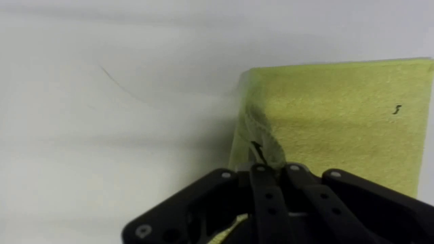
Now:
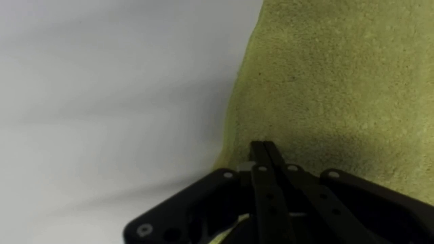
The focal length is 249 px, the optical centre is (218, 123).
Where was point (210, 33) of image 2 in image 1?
hidden
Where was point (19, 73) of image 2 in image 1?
[87, 174]
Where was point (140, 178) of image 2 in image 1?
out of view
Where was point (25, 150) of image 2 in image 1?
[74, 228]
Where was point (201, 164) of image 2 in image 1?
out of view
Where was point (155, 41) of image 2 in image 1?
hidden
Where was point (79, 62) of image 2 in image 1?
[138, 181]
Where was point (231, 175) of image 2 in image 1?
on the gripper
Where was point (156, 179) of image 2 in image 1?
out of view
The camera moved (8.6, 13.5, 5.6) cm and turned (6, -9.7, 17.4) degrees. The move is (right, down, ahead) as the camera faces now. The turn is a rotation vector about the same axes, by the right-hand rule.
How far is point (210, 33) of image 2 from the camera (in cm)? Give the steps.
In image 1: hidden, so can't triangulate
Depth ≈ 16.7 cm
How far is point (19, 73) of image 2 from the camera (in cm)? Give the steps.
In image 1: (87, 174)
Lens distortion: small
With the camera's turn undone = (87, 174) rotated by (-6, 9.7, -17.4) degrees = (157, 227)
Shift in y = 227 − 73 = 154 px
Pixels from centre = 227 − 123 = 104 px
Depth = (focal length × move down − pixels from centre × move ahead) ÷ shift = (249 × 13.5 − 104 × 5.6) ÷ 154 = (3361.5 − 582.4) ÷ 154 = 2779.1 ÷ 154 = 18.0 cm
